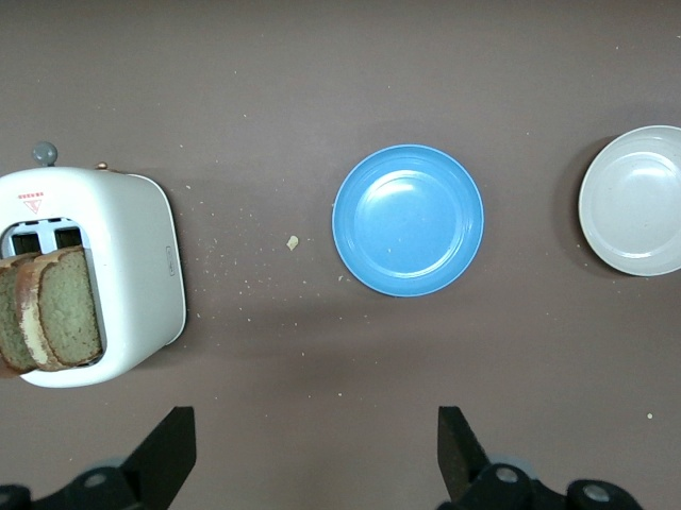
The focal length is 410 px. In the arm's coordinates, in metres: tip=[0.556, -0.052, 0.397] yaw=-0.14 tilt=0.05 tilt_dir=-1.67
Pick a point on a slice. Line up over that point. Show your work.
Slice: at (55, 303)
Spot straight below the gripper: (336, 265)
Offset right in the image: about -0.242 m
Offset up in the image: about 0.003 m
Image right, in the arm's axes = (cos(yaw), sin(yaw)) = (cos(-0.14), sin(-0.14)) = (0.990, -0.140)
Image up, in the arm's axes = (-sin(yaw), cos(yaw)) = (0.140, 0.990)
Move = offset right * image right + offset up * image up = -0.242 * (0.990, -0.140) + 0.003 * (0.140, 0.990) = (-0.239, 0.037) m
Target = tip + move = (0.556, -0.052) + (-0.239, 0.037) = (0.317, -0.015) m
Distance to move = sqrt((-0.239)^2 + 0.037^2) = 0.242 m
Lined up already (within 0.02 m)? 0.242 >= 0.02, so no
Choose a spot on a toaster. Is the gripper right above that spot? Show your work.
Toaster: at (114, 213)
Spot straight below the gripper: (336, 265)
Offset right in the image: about -0.218 m
Offset up in the image: about 0.080 m
Image right, in the arm's axes = (cos(yaw), sin(yaw)) = (cos(-0.14), sin(-0.14)) = (0.990, -0.140)
Image up, in the arm's axes = (-sin(yaw), cos(yaw)) = (0.140, 0.990)
Move = offset right * image right + offset up * image up = -0.218 * (0.990, -0.140) + 0.080 * (0.140, 0.990) = (-0.205, 0.110) m
Target = tip + move = (0.556, -0.052) + (-0.205, 0.110) = (0.351, 0.058) m
Distance to move = sqrt((-0.205)^2 + 0.110^2) = 0.233 m
Lined up (within 0.02 m)? 0.233 >= 0.02, so no
